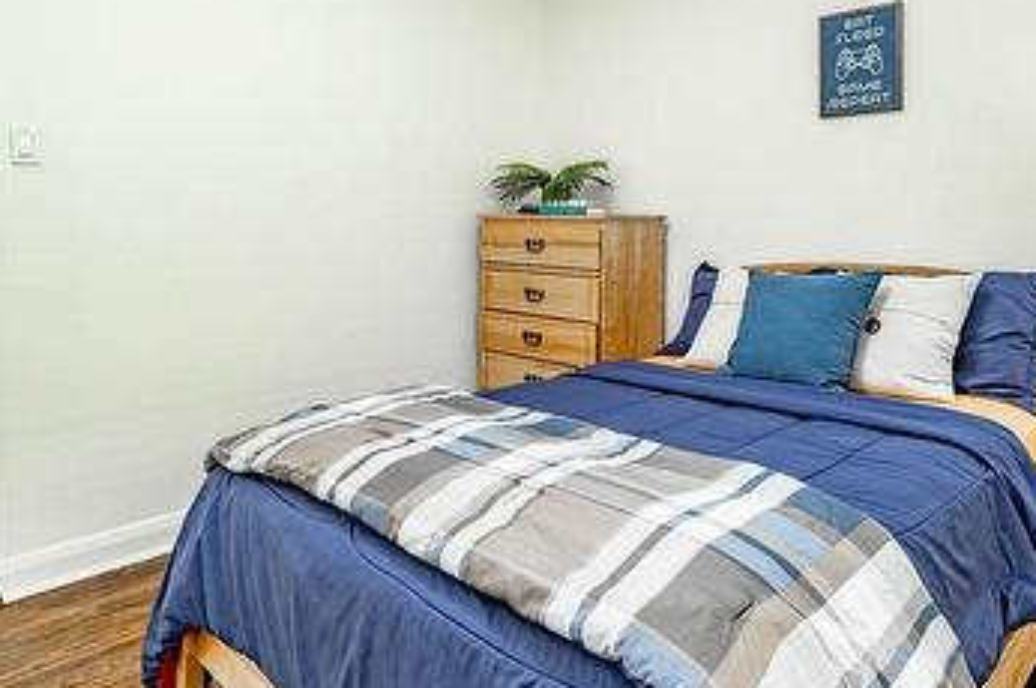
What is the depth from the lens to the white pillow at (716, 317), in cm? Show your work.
Opposite edges: (742, 268), (702, 366)
Actual span across the line of sight ≈ 36.6 cm
Span in the image = sqrt((742 - 702)^2 + (366 - 268)^2) = 106 px
Focal length ≈ 770 px
Distance = focal length * actual span / span in the image = 770 * 36.6 / 106 = 265.9 cm
